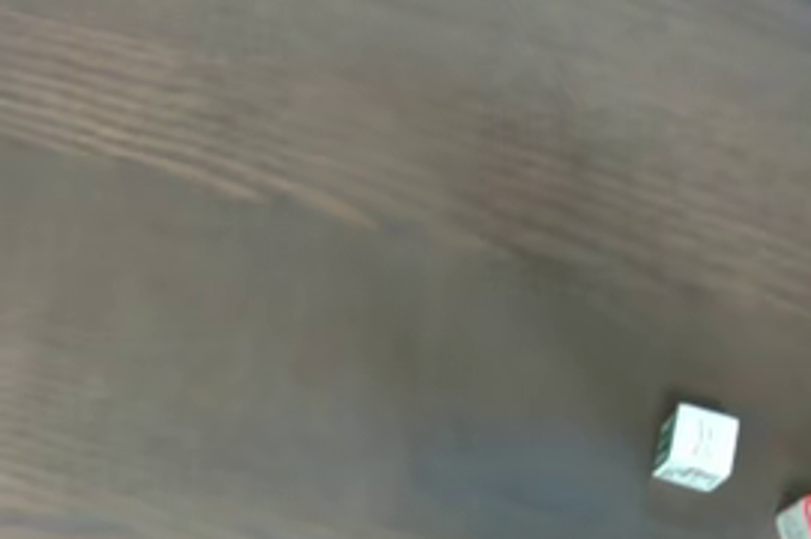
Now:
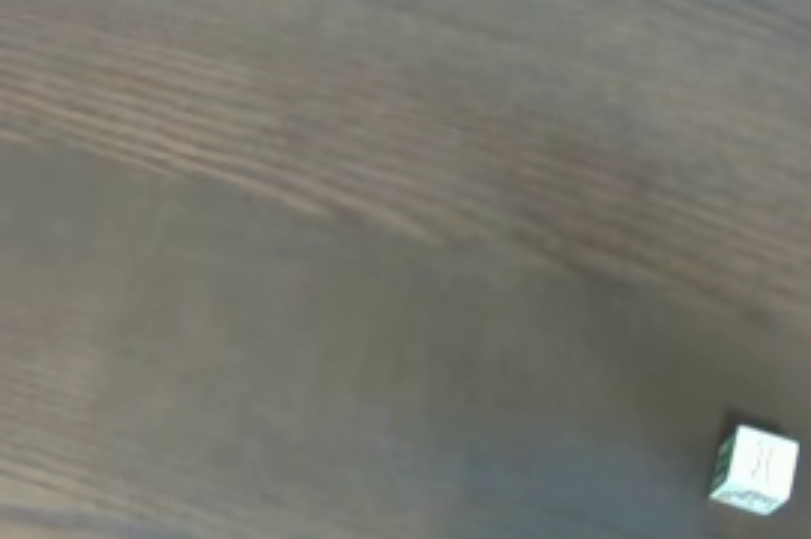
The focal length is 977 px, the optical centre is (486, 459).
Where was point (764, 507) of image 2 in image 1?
[706, 484]
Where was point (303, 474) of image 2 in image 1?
[243, 463]
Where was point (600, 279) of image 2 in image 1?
[538, 260]
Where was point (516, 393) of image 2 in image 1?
[456, 376]
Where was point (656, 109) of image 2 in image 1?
[592, 88]
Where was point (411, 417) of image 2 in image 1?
[351, 403]
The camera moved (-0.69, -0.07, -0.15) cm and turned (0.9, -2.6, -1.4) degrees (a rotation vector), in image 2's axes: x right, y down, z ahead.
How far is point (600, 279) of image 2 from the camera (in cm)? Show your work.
In image 1: (538, 260)
Lens distortion: small
With the camera's turn undone = (538, 260) rotated by (-0.9, 2.6, 1.4) degrees = (587, 277)
Disparity in x = 587 - 600 = -13 px
Pixels from centre = 587 - 486 = 101 px
Depth = (focal length * move right - pixels from centre * move ahead) / disparity = (977 * (-0.69) - 101 * (-0.15)) / (-13) = (-674.13 - (-15.15)) / (-13) = -658.98 / (-13) = 50.7 cm
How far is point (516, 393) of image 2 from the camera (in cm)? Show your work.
In image 1: (456, 376)
Lens distortion: small
With the camera's turn undone = (456, 376) rotated by (-0.9, 2.6, 1.4) degrees = (502, 391)
Disparity in x = 502 - 516 = -14 px
Pixels from centre = 502 - 486 = 16 px
Depth = (focal length * move right - pixels from centre * move ahead) / disparity = (977 * (-0.69) - 16 * (-0.15)) / (-14) = (-674.13 - (-2.4)) / (-14) = -671.73 / (-14) = 48.0 cm
